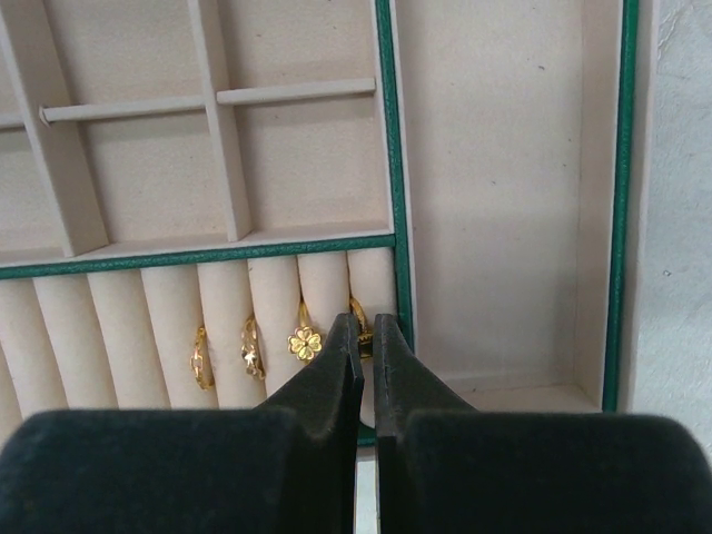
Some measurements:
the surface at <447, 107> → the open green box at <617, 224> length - 6.1 centimetres.
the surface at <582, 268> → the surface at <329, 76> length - 10.1 centimetres.
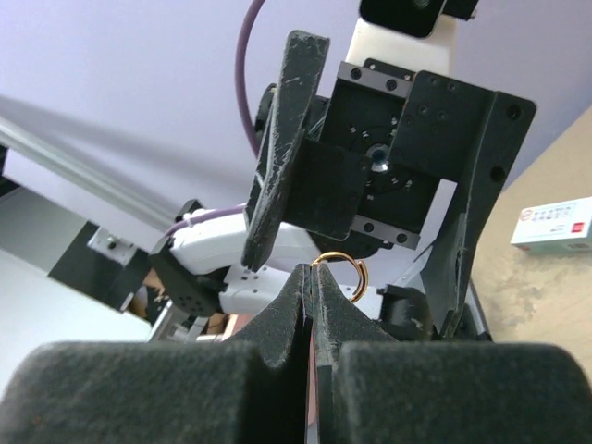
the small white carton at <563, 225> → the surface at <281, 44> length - 46.0 centimetres.
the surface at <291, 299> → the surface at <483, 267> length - 57.1 centimetres.
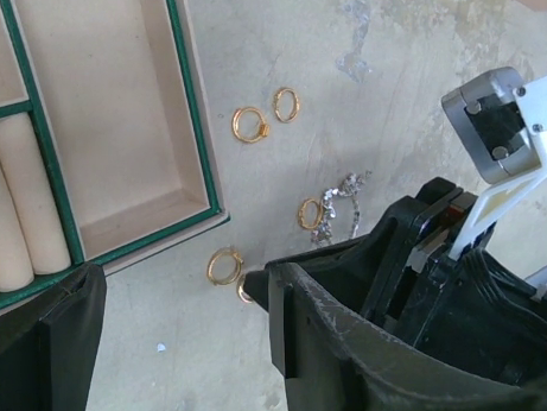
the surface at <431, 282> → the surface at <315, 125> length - 16.7 centimetres.
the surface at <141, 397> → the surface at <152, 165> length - 14.6 centimetres.
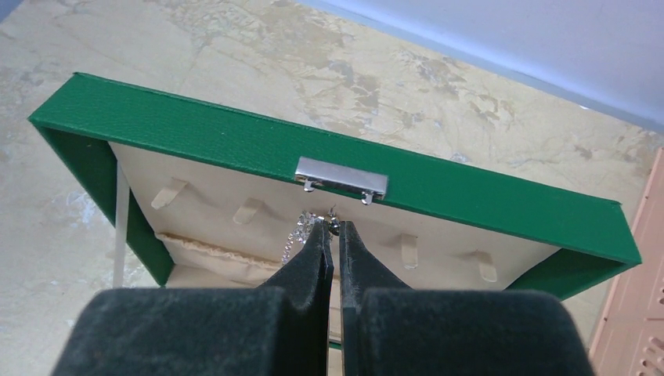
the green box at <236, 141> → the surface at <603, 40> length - 44.6 centimetres.
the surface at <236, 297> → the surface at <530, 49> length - 49.6 centimetres.
